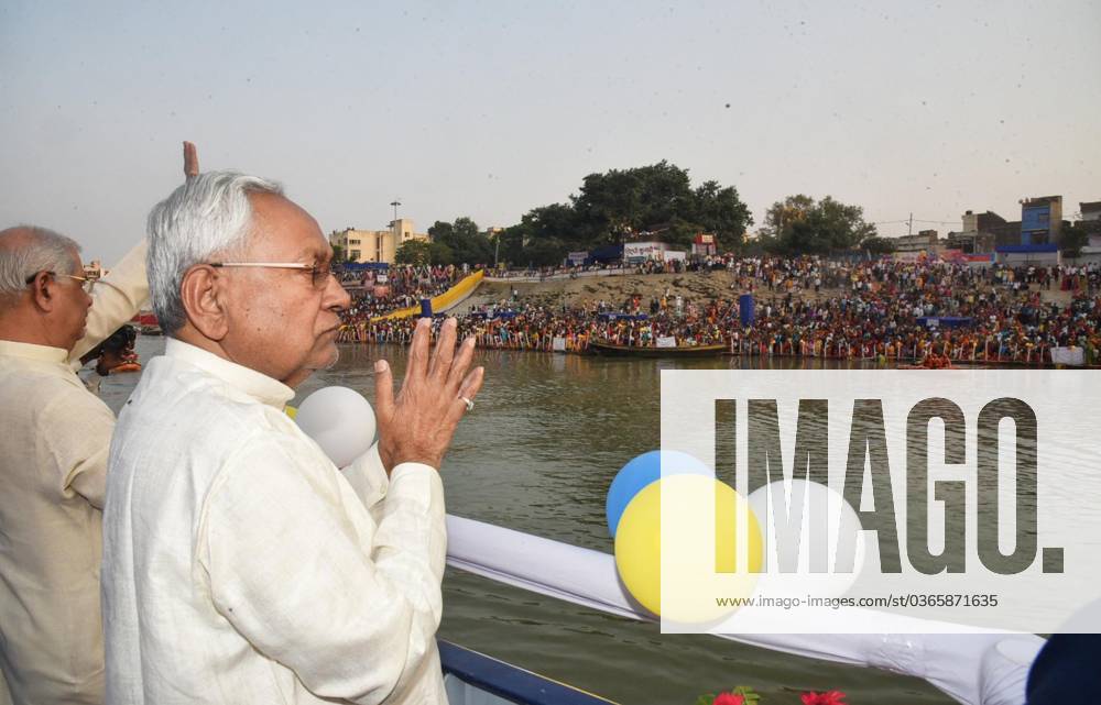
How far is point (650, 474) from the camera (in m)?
2.018
